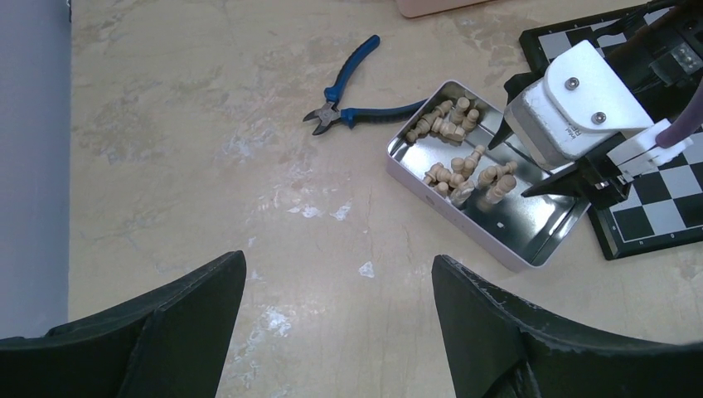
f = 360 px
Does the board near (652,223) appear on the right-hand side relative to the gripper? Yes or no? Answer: Yes
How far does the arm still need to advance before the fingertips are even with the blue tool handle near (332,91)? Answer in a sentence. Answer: Along the tool axis, the blue tool handle near (332,91) sits beyond the tool tip by 30.0 cm.
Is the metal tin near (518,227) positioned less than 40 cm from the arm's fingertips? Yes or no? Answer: Yes
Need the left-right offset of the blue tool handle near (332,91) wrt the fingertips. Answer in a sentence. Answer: The sideways correction needed to align the end effector with the blue tool handle near (332,91) is 2.1 cm left.
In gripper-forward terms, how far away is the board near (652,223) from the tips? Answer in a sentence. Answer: The forward offset of the board near (652,223) from the gripper's fingertips along the gripper's axis is 14.5 cm.
